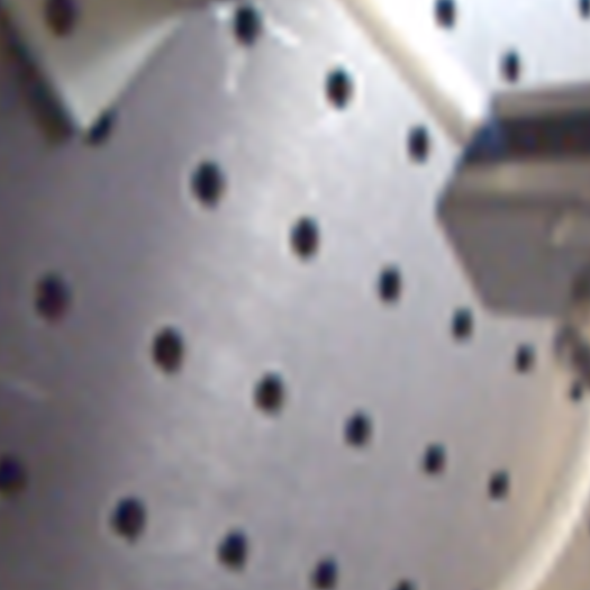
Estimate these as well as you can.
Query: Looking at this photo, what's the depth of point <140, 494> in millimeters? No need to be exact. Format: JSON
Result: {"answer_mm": 174}
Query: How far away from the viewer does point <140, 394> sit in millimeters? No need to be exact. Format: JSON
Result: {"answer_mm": 173}
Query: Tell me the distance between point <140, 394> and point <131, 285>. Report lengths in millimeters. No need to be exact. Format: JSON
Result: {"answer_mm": 15}
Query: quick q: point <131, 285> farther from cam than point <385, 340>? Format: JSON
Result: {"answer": false}
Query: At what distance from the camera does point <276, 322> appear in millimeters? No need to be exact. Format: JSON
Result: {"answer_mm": 190}
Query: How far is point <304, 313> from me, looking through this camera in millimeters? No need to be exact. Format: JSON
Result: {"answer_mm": 194}
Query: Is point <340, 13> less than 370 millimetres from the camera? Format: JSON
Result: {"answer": true}
